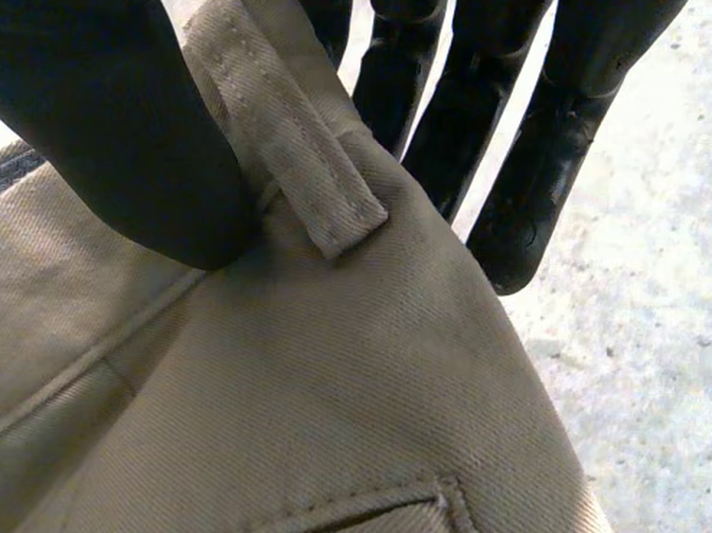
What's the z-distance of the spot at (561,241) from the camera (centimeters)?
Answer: 75.9
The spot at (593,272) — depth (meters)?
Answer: 0.742
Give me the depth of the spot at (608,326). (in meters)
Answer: 0.719
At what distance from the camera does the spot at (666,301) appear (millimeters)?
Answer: 721
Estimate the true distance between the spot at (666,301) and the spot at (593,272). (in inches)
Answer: 3.6
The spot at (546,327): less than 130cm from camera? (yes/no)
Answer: yes
